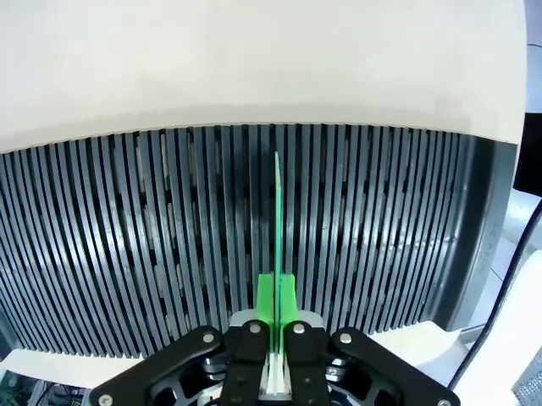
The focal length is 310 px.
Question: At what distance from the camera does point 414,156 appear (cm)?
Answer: Around 19.1 centimetres.

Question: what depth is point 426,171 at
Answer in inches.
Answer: Somewhere near 7.8 inches.

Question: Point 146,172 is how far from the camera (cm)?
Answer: Depth: 16.7 centimetres.

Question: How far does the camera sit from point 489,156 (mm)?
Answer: The camera is 185 millimetres from point 489,156.

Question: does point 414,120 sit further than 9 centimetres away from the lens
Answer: yes

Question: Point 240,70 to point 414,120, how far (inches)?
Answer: roughly 5.3 inches

